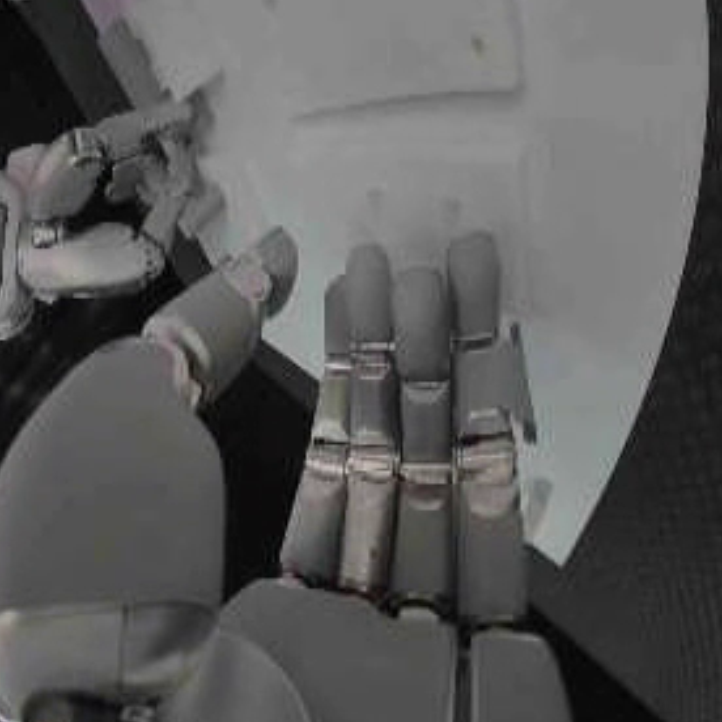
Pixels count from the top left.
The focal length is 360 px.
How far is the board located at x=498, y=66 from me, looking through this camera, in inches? The depth is 3.3 inches.
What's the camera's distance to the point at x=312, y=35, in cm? 11.1 centimeters or so.
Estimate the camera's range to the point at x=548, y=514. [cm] Roughly 20.3 centimeters from the viewpoint.
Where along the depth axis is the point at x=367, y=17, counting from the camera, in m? 0.095 meters, roughly.
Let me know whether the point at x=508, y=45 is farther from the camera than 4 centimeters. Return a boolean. True
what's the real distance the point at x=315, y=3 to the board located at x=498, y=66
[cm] Just about 6.4 centimeters.
